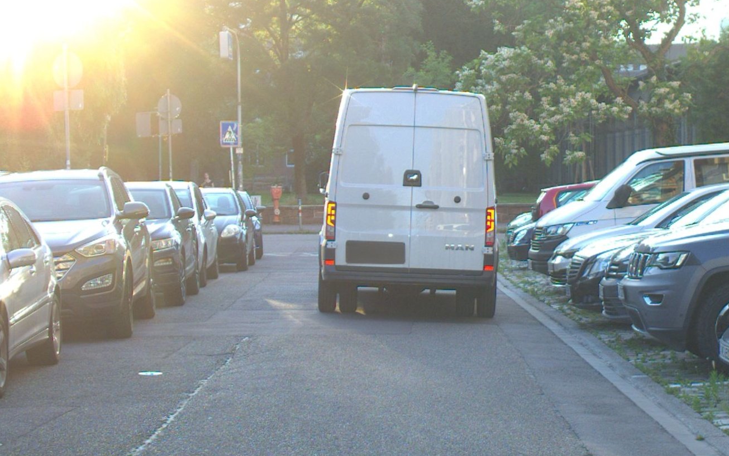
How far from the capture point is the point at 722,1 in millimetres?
63026

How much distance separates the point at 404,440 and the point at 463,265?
9.60 metres

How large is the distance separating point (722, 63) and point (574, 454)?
52329 millimetres

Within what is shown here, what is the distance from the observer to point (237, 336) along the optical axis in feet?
61.8

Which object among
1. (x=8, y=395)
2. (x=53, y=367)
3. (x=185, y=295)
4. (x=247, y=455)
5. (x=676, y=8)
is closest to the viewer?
(x=247, y=455)

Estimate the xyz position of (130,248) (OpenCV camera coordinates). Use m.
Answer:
(-2.25, 0.20, 18.51)

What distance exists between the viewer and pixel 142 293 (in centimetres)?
1840

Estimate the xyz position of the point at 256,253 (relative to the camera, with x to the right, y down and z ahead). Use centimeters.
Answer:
(-188, 45, 3343)

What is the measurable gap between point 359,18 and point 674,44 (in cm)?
2118

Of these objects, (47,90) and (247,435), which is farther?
(47,90)

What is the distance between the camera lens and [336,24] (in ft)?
258

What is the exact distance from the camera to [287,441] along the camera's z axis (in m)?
11.1

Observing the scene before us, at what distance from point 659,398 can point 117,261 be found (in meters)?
5.99

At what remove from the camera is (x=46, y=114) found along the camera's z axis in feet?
132

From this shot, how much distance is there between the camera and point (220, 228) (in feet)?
94.3

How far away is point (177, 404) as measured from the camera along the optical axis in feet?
42.5

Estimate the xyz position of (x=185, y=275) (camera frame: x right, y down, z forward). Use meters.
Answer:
(-2.16, 0.57, 23.21)

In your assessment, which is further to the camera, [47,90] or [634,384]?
[47,90]

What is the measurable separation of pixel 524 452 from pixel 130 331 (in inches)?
330

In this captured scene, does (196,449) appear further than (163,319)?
No

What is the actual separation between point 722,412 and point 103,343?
7.25 metres

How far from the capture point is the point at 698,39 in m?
63.9

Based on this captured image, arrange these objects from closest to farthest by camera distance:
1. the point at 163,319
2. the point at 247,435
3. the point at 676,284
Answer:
the point at 247,435
the point at 676,284
the point at 163,319
